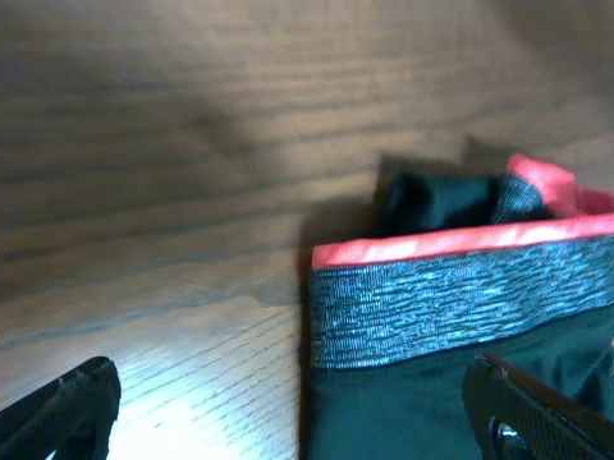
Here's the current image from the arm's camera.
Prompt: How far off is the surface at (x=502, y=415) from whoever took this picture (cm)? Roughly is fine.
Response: 8 cm.

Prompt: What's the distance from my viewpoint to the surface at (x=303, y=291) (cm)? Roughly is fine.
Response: 17 cm.

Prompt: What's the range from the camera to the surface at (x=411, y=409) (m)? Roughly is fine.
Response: 0.17 m.

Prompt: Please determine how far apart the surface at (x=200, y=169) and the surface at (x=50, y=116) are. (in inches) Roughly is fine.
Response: 2 in.

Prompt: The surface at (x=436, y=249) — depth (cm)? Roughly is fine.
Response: 16 cm.

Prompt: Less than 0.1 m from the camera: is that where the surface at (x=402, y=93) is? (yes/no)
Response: No.

